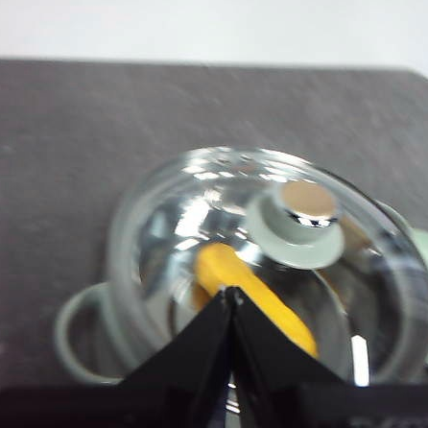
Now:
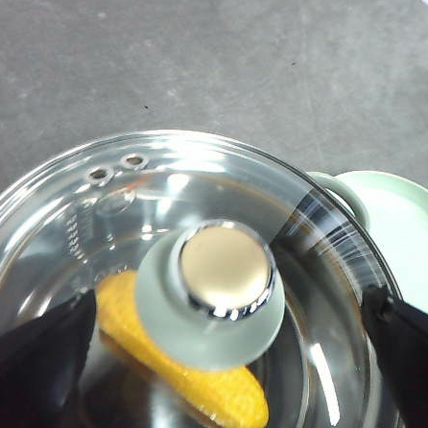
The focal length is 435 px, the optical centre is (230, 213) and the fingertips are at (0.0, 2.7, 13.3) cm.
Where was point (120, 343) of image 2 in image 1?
[208, 289]
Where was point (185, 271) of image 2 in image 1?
[283, 200]
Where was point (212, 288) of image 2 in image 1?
[299, 210]
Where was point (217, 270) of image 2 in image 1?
[302, 203]
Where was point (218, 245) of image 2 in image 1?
[303, 190]
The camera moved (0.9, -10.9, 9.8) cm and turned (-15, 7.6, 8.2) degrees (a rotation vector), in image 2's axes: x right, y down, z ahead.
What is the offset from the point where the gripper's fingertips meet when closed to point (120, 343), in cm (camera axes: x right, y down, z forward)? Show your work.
Match in image 1: (208, 289)
Lens distortion: small
Without the rotation = (208, 289) rotated by (15, -7.6, -8.2) degrees = (153, 181)
Disparity in y = 181 - 343 = -162 px
Pixels from centre = 181 - 213 = -32 px
Depth = (focal length · move down - pixels from centre · move ahead) / disparity = (435 · (-10.9) - (-32) · 9.8) / (-162) = (-4741.5 - (-313.6)) / (-162) = -4427.9 / (-162) = 27.3 cm
Right of the camera = (x - centre x) · depth / focal length = (120 - 230) · 27.3 / 435 = -6.9 cm
Down from the camera = (y - centre y) · depth / focal length = (343 - 213) · 27.3 / 435 = 8.2 cm
Offset = (right, down, depth) - fingertips = (-6.9, 8.2, 27.3) - (0.0, 2.7, 13.3) = (-6.9, 5.5, 14.0) cm
Would closing now pinch that exact spot? no
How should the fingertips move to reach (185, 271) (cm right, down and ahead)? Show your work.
Match in image 1: (283, 200)
Lens distortion: small
Without the rotation = (283, 200) rotated by (15, -7.6, -8.2) degrees = (215, 79)
Disparity in y = 79 - 271 = -192 px
Pixels from centre = 79 - 213 = -134 px
Depth = (focal length · move down - pixels from centre · move ahead) / disparity = (435 · (-10.9) - (-134) · 9.8) / (-192) = (-4741.5 - (-1313.2)) / (-192) = -3428.3 / (-192) = 17.9 cm
Right of the camera = (x - centre x) · depth / focal length = (185 - 230) · 17.9 / 435 = -1.9 cm
Down from the camera = (y - centre y) · depth / focal length = (271 - 213) · 17.9 / 435 = 2.4 cm
Offset = (right, down, depth) - fingertips = (-1.9, 2.4, 17.9) - (0.0, 2.7, 13.3) = (-1.9, -0.3, 4.6) cm
Would closing now pinch that exact spot? no
